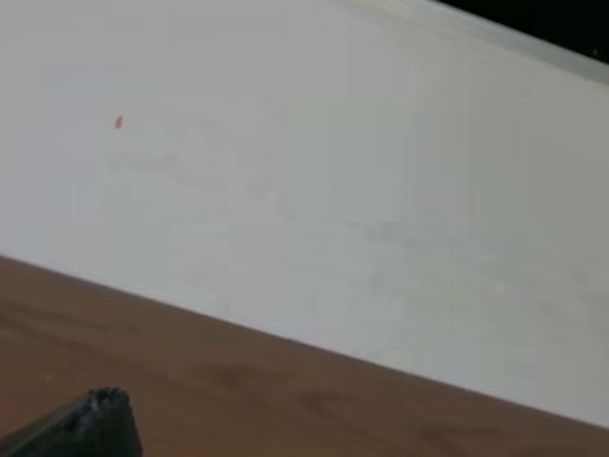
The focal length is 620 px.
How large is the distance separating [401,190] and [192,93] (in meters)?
0.222

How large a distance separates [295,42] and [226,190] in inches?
6.29

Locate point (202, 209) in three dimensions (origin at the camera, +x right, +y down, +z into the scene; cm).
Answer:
(-9.8, -2.0, 64.0)

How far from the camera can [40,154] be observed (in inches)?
25.27

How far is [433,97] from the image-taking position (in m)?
0.586

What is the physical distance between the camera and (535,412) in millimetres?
654

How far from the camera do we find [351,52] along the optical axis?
58.4cm

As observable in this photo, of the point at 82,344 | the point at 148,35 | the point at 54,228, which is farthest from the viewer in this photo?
the point at 54,228

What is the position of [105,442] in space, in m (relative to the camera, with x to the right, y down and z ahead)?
(-0.028, 0.030, 0.095)

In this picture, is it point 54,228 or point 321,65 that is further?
point 54,228

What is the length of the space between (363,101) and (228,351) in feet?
0.893

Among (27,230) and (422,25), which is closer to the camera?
(422,25)

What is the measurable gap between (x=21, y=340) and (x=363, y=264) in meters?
0.304

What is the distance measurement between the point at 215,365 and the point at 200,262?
0.378ft

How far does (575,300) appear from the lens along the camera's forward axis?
0.623 meters

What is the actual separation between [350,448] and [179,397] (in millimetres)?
145

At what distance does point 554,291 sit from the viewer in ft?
2.044

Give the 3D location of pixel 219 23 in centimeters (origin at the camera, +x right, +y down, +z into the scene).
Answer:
(-7.8, -19.3, 59.1)

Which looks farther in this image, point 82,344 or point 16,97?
point 16,97

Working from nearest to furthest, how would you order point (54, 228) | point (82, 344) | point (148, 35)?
point (82, 344) → point (148, 35) → point (54, 228)

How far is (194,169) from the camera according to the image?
63.0cm

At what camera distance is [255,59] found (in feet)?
1.955

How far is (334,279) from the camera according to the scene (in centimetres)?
64.5
